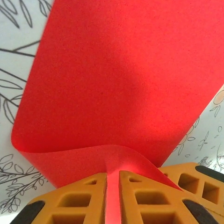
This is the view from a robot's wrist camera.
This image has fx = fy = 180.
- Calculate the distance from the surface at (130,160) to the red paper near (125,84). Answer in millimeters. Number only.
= 46
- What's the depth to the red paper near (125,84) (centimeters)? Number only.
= 7
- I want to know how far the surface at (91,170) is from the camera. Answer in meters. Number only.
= 0.09
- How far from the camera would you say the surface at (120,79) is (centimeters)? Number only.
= 7
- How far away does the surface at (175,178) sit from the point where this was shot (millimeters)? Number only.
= 106
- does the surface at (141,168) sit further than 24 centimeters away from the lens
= No
